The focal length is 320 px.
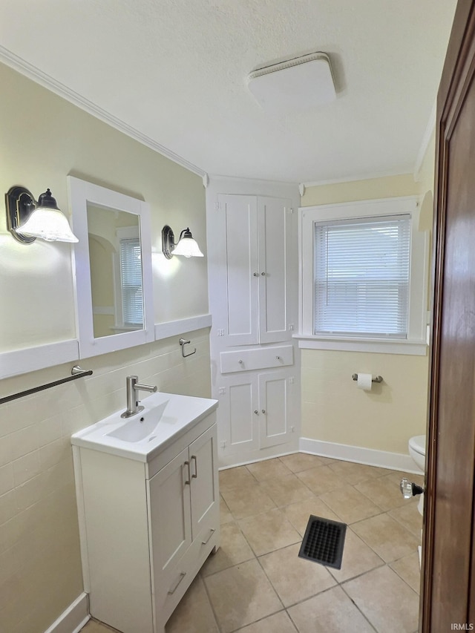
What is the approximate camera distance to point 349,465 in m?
2.72

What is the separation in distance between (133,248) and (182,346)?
0.77 metres

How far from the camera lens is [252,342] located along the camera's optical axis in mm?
2703

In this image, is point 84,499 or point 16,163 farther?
point 84,499

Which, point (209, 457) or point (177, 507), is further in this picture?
point (209, 457)

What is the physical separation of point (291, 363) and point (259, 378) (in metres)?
0.32

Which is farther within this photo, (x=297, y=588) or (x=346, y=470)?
(x=346, y=470)

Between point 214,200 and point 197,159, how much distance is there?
369 mm

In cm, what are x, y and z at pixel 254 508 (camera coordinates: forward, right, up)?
(223, 12, -133)

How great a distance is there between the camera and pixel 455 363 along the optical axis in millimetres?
658

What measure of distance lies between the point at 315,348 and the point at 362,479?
1080 millimetres

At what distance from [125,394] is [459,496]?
153 centimetres

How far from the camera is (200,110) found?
5.27ft

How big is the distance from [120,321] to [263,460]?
1852 mm

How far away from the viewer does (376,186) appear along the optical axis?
101 inches

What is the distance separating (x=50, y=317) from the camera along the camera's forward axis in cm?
137

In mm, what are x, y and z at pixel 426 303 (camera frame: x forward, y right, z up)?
(2461, 1439, 96)

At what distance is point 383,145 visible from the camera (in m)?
2.04

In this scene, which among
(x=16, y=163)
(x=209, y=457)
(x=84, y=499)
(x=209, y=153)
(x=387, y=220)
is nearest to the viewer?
(x=16, y=163)

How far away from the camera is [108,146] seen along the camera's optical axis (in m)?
1.64

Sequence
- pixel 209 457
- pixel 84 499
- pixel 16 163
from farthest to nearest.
1. pixel 209 457
2. pixel 84 499
3. pixel 16 163

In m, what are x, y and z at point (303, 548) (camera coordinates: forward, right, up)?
(1.88, 0.39, -1.35)

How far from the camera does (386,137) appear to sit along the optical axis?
6.36ft
